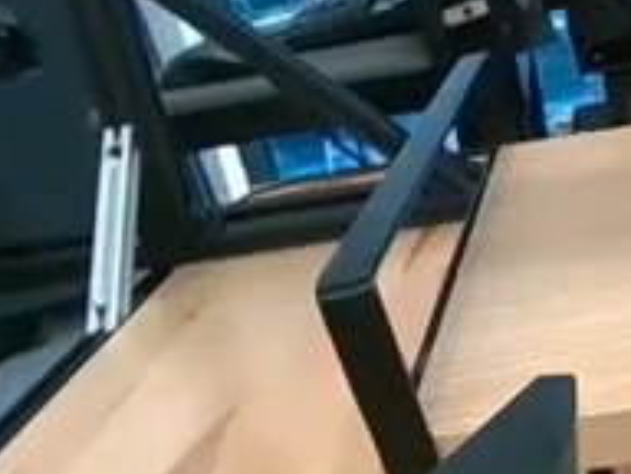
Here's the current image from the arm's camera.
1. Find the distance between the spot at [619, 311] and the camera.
9.0 in.
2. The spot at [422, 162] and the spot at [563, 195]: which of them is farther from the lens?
The spot at [563, 195].
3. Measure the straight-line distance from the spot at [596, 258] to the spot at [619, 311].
1.3 in.
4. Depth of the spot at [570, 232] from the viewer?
11.1 in.
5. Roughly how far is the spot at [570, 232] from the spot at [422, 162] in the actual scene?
2.1 in.
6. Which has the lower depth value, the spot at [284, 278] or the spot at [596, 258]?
The spot at [596, 258].
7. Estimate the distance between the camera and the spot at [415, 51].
44.1 in.
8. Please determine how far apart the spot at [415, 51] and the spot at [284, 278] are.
17.4 in.
